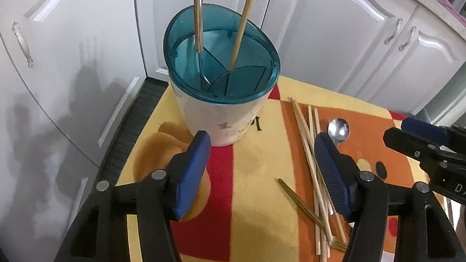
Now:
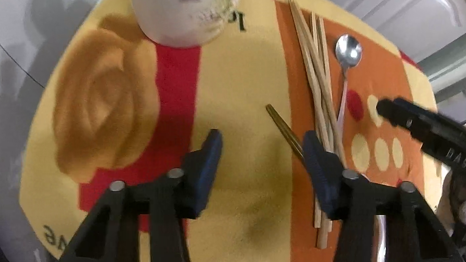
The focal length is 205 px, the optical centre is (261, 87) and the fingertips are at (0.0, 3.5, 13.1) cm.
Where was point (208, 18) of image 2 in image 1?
[237, 132]
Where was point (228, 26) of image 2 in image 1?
[249, 128]
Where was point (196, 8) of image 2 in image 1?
[229, 130]
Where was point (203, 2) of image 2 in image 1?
[233, 127]
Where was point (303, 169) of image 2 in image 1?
[307, 218]
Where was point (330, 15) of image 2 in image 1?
[324, 103]
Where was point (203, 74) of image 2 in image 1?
[235, 162]
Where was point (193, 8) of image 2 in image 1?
[228, 130]
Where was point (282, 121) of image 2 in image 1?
[289, 188]
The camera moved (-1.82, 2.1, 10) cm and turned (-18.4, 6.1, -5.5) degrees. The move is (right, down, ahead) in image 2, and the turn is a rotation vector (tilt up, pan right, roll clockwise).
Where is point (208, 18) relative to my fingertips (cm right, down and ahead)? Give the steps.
In image 1: (237, 132)
Lens distortion: too large to triangulate
Depth ≈ 13.3 cm
Right of the camera ≈ -3.7 cm
Down from the camera ≈ -4.8 cm
Offset = (right, down, depth) - fingertips = (-3.7, -4.8, 13.3) - (0.0, 3.5, 13.1) = (-3.7, -8.3, 0.2) cm
If I closed now, would that point be between the fingertips? no
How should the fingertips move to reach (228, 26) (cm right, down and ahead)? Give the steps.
In image 1: (249, 128)
Lens distortion: too large to triangulate
Depth ≈ 19.1 cm
Right of the camera ≈ -3.3 cm
Down from the camera ≈ -5.9 cm
Offset = (right, down, depth) - fingertips = (-3.3, -5.9, 19.1) - (0.0, 3.5, 13.1) = (-3.3, -9.4, 6.0) cm
If I closed now, would that point be between the fingertips? no
